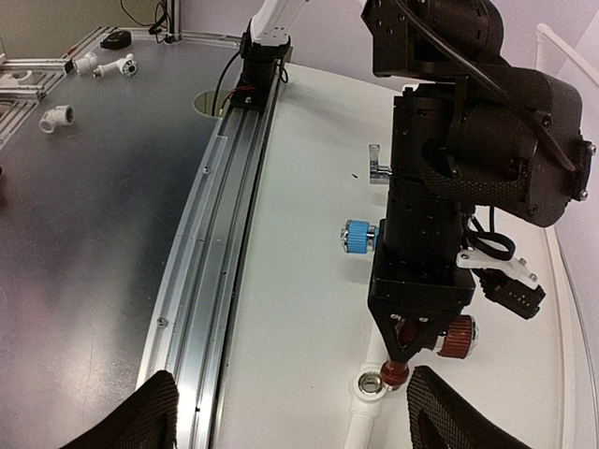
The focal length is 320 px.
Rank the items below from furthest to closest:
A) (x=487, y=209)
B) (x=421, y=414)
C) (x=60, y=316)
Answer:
(x=487, y=209) → (x=60, y=316) → (x=421, y=414)

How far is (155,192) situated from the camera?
45.1 cm

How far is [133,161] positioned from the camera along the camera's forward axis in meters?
0.477

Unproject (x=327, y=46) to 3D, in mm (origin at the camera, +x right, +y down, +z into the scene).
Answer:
(89, -459, 739)

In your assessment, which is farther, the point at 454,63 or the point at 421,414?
the point at 454,63

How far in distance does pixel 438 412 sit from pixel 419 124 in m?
0.149

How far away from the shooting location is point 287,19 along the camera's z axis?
44.6cm

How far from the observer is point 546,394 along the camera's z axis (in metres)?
0.379

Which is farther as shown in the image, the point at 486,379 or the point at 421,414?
the point at 486,379

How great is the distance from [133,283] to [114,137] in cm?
28.7

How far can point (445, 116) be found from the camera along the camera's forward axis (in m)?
0.159

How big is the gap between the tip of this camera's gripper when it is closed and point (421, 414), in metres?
0.040

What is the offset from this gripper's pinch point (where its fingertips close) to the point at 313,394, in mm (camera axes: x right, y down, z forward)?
(22, 149, 253)

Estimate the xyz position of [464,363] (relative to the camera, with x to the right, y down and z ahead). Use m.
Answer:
(0.252, 0.202, 0.397)

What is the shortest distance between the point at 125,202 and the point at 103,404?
0.281 m

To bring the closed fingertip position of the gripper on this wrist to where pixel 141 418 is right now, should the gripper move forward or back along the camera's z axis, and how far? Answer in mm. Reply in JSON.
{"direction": "back", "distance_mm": 26}

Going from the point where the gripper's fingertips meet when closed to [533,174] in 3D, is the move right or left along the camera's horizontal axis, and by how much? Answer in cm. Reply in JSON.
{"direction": "right", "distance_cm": 9.2}

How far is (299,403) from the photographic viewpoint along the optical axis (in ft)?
1.108

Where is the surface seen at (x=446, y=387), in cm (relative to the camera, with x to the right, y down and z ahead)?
(4.4, 4.6, 7.6)

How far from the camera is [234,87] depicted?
635mm

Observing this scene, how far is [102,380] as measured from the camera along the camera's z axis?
0.295 metres

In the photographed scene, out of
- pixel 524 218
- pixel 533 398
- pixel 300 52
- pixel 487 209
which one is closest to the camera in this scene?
pixel 524 218

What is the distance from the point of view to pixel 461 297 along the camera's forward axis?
0.587ft

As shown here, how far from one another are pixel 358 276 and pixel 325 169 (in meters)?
0.204

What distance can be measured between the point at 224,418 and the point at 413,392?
0.299 metres

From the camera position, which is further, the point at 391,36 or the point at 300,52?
the point at 300,52

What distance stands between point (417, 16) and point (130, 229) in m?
0.415
